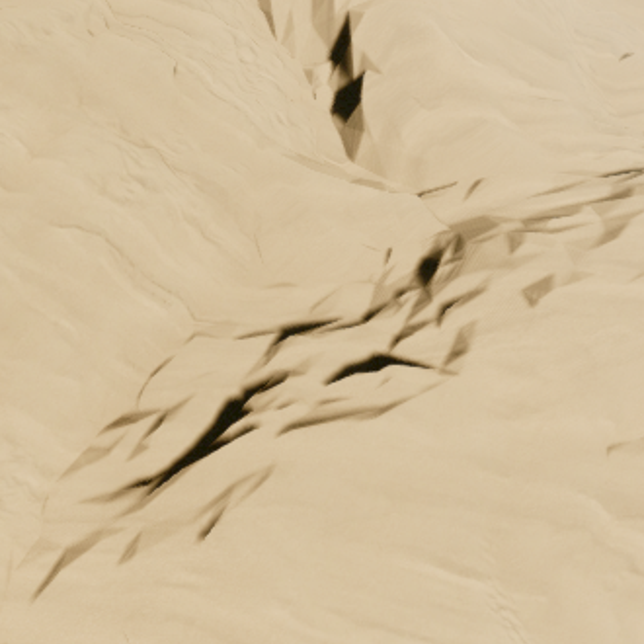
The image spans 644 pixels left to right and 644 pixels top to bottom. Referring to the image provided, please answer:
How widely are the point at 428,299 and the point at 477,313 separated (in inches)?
57.5

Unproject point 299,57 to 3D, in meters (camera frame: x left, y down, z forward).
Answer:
(0.56, -7.64, 17.78)

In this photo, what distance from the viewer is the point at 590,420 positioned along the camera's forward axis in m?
11.6

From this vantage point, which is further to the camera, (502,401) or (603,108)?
(603,108)

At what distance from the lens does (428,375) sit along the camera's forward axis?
1168 centimetres

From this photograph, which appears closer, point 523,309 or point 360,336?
point 523,309

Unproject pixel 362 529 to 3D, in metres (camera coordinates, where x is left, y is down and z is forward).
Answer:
(-0.75, 3.51, 10.86)

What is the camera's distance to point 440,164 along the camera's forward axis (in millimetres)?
14631

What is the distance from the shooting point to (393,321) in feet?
43.5

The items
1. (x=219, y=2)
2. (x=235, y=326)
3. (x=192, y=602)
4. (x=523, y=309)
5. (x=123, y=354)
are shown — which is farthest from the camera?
(x=219, y=2)

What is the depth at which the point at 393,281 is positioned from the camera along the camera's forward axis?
47.1 feet

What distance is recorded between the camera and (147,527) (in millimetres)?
11287

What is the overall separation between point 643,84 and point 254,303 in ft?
40.7

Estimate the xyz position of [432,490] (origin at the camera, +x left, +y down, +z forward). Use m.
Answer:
(-2.01, 2.96, 11.08)

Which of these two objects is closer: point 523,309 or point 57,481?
point 523,309

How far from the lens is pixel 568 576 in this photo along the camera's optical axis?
11.6 meters

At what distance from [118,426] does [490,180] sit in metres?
9.74

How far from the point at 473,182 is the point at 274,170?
4.83m

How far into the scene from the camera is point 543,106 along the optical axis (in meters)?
14.2

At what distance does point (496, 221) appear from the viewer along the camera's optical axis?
13.3 meters

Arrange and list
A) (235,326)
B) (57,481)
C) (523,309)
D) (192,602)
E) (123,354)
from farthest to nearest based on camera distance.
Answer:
(235,326) → (123,354) → (57,481) → (523,309) → (192,602)

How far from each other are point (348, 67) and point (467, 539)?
11.7 m

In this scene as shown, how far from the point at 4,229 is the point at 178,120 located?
183 inches
